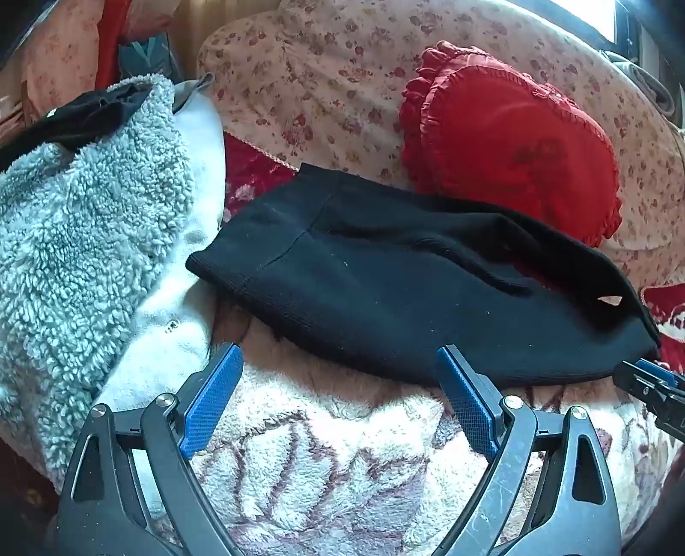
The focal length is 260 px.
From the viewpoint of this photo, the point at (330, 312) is 15.6 cm away.
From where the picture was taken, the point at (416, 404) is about 13.6 cm away.
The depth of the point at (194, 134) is 24.9 cm.
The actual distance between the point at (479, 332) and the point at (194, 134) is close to 36.0 cm.
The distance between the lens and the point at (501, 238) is 23.5 cm.
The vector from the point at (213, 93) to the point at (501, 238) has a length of 67.3 cm.
